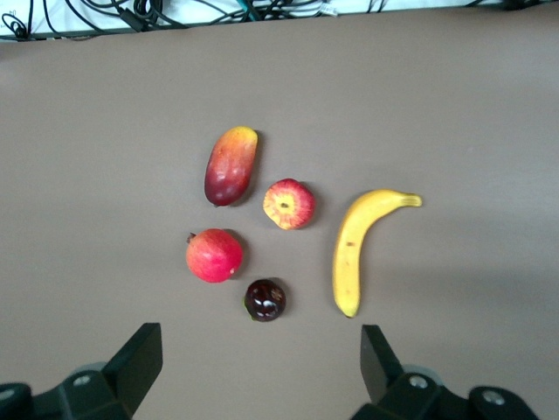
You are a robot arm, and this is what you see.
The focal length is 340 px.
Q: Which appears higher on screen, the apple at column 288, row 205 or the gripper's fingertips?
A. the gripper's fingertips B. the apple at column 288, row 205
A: B. the apple at column 288, row 205
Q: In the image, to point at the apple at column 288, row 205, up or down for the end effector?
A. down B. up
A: B. up
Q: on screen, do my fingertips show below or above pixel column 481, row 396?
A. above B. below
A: A. above
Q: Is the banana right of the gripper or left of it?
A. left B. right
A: B. right
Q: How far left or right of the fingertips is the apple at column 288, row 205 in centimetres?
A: right: 1.8 centimetres
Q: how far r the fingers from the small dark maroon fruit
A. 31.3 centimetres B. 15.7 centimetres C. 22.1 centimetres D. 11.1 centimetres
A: A. 31.3 centimetres
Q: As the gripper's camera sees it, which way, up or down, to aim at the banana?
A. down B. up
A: B. up
